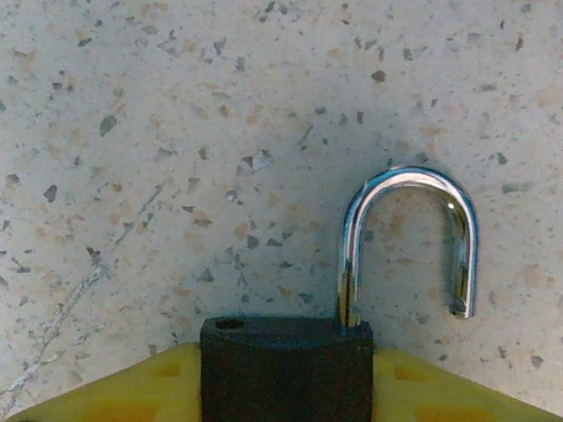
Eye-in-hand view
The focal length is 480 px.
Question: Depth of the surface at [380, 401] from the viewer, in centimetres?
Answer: 7.4 cm

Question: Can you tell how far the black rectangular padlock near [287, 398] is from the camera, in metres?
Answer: 0.078 m

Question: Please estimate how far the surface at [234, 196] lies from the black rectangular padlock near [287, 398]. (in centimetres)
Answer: 3.9 cm

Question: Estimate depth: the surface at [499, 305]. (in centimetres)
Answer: 9.2 cm

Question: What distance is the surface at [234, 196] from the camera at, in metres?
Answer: 0.095 m

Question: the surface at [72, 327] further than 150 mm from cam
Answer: No

